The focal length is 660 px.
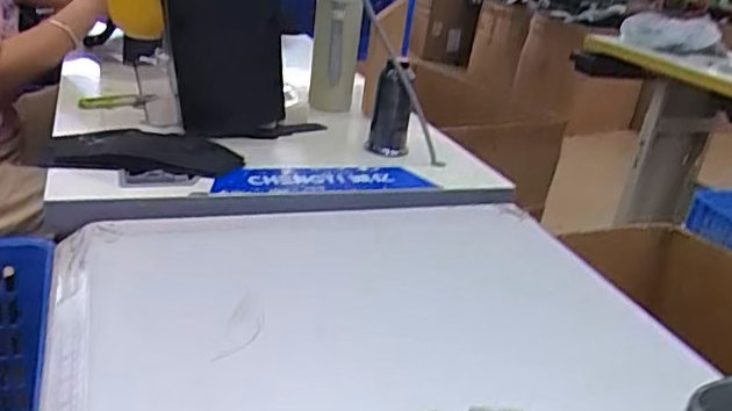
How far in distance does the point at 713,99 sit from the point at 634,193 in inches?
18.17

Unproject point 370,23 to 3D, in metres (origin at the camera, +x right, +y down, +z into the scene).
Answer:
(0.007, -0.298, 1.087)

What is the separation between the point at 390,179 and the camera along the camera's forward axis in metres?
0.825

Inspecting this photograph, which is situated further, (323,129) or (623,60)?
(623,60)

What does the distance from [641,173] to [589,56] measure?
1.654 ft

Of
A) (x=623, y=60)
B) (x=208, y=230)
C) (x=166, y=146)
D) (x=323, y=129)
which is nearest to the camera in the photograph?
(x=208, y=230)

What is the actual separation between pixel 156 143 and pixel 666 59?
2081 mm

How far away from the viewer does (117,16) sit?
819mm

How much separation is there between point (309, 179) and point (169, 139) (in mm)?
177

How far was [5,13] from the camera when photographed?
106.5cm

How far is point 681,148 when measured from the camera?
2422 millimetres

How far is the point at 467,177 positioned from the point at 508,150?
86.8cm

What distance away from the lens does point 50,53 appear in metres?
1.086

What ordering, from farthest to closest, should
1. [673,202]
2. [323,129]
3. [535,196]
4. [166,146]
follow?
[673,202] → [535,196] → [323,129] → [166,146]

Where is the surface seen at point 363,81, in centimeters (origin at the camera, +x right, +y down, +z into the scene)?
(-0.5, -22.2, 119.1)

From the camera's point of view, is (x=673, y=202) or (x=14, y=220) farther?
(x=673, y=202)

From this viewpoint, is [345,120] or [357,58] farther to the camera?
[357,58]

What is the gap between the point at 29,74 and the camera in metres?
1.179

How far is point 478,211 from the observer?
31.40 inches

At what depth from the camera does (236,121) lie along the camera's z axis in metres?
0.863

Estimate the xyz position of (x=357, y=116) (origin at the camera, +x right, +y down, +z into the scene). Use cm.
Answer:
(-1.4, -14.0, 105.0)

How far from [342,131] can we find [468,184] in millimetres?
240

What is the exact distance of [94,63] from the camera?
118.2 centimetres
